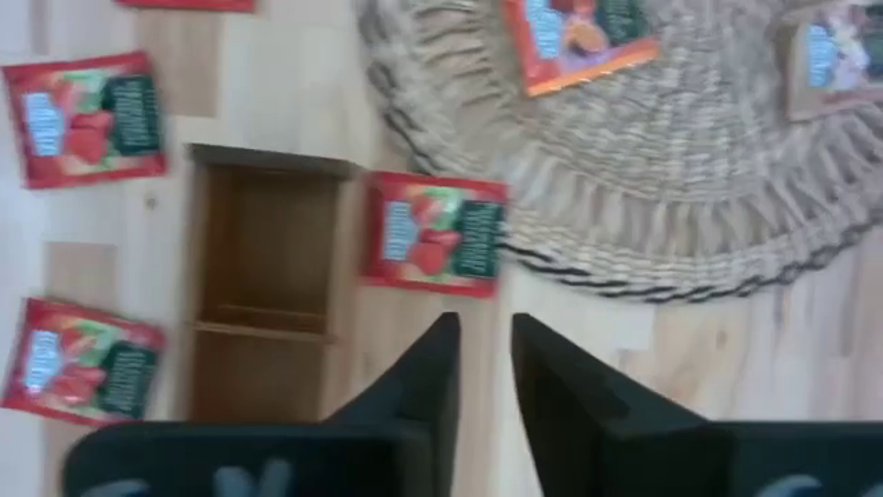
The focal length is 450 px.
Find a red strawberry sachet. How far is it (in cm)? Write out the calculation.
Location: (433, 214)
Edge pixels: (369, 225), (497, 241)
Span in pixels = sqrt((497 - 369)^2 + (241 - 225)^2) = 129 px
True span: about 7.1 cm
Distance from the camera = focal length * true span / span in pixels = 450 * 7.1 / 129 = 24.8 cm
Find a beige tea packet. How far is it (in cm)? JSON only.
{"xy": [829, 29], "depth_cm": 25.2}
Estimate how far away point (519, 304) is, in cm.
26.0
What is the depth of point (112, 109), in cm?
23.4
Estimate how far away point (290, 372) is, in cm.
24.8
